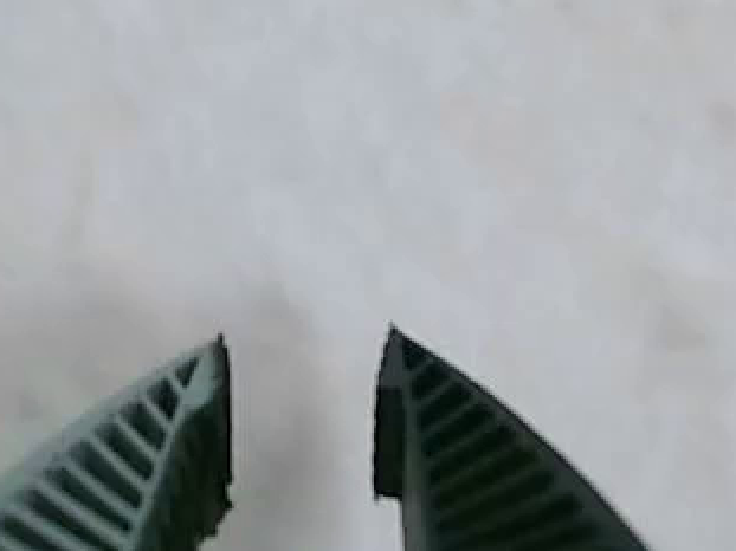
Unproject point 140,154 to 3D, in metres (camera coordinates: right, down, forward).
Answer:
(-0.035, -0.019, 0.163)

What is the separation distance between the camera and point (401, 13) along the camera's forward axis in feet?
0.527

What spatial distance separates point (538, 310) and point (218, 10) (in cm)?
6.7

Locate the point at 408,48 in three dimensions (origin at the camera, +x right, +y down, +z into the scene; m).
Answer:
(0.006, -0.034, 0.160)

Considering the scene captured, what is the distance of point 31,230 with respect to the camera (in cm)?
16.3

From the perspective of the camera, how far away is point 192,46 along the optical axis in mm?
163

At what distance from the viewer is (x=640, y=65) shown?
0.518 feet

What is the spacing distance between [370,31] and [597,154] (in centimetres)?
3.8

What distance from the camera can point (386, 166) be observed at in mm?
160

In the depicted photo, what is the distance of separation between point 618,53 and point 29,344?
3.89 inches

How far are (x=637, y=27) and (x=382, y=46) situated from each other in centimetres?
3.8

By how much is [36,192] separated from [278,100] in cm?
4.1

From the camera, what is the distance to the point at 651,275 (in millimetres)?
159

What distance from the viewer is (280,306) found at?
0.161 meters

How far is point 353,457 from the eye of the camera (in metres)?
0.161

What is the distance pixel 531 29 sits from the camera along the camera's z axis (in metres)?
0.160

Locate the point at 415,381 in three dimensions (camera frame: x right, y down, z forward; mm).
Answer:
(5, 12, 123)
